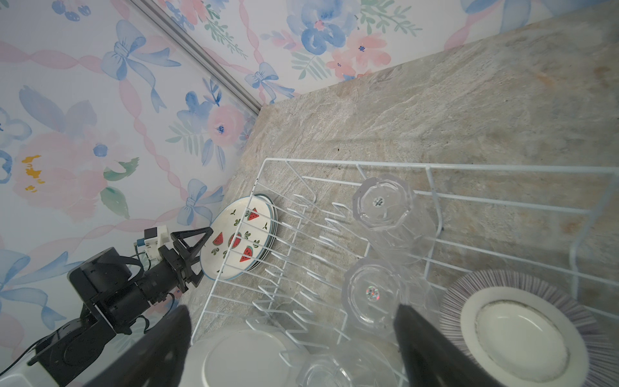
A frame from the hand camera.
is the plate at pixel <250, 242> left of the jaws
Yes
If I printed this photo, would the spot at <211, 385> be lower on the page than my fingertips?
Yes
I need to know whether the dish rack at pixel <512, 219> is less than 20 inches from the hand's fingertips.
Yes
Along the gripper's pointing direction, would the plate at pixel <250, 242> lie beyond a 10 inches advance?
Yes
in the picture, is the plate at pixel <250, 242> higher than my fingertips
Yes
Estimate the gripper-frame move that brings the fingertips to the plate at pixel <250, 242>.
Left by 3.6 inches, down by 9.1 inches, forward by 13.3 inches
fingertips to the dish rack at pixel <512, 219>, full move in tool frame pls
Right by 10.1 inches, down by 2.0 inches, forward by 5.8 inches
